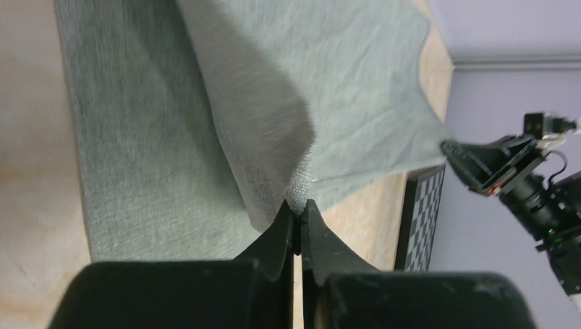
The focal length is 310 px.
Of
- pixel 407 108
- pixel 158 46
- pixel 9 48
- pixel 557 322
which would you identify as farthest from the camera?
pixel 557 322

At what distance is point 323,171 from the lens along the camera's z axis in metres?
0.312

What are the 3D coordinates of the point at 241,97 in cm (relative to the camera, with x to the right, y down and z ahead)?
(-2.3, -3.1, 14.8)

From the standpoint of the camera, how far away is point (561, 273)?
0.413 m

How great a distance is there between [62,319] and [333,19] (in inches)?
11.86

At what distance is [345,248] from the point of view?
3.47 inches

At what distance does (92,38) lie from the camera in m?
0.137

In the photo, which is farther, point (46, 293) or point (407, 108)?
point (407, 108)

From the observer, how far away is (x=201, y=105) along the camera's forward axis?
0.619ft

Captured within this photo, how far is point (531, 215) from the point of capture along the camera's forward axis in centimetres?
43.5

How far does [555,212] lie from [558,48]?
46.7 cm

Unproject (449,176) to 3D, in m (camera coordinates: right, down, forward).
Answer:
(0.442, 0.032, 0.851)

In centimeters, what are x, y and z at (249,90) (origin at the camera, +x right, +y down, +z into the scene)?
(-1.9, -3.5, 14.7)

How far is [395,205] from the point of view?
0.564 m

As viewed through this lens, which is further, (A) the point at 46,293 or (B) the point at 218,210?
(B) the point at 218,210

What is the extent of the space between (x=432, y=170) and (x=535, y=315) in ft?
1.479

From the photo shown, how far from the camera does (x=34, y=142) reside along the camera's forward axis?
0.127 meters

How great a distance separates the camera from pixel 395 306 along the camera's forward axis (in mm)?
30

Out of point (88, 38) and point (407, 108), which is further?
point (407, 108)

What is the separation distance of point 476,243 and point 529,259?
12.0cm

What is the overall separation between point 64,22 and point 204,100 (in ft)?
0.248

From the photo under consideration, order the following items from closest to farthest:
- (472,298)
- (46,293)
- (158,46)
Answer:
(472,298), (46,293), (158,46)

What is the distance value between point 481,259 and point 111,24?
94.0cm
